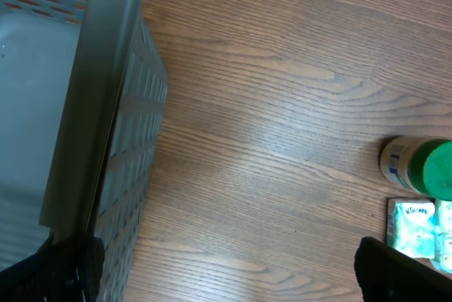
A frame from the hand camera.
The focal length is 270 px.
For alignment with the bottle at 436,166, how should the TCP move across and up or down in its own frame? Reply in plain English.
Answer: Go 22.3 cm right and 6.8 cm down.
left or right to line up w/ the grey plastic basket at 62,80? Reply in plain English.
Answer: Left.
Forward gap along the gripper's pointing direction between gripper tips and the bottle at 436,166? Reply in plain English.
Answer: About 17.9 cm, forward only.
